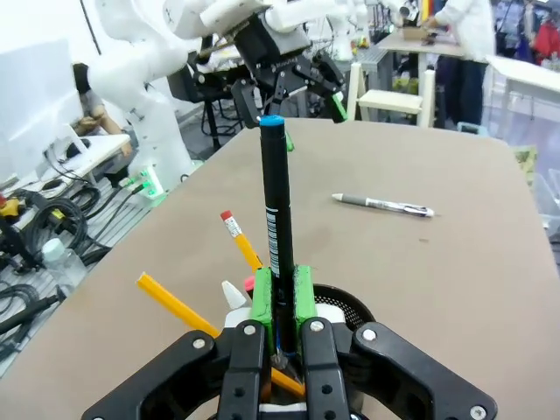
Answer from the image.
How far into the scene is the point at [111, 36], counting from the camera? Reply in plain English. The point at [111, 36] sits about 0.583 m away.
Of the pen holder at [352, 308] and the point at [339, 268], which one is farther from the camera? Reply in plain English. The point at [339, 268] is farther.
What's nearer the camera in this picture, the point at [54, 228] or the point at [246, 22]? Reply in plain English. The point at [246, 22] sits closer.
